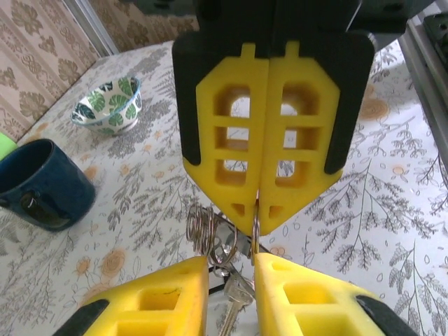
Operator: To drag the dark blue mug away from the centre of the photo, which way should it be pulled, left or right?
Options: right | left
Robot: left
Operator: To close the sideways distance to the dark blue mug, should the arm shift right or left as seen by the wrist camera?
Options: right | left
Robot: left
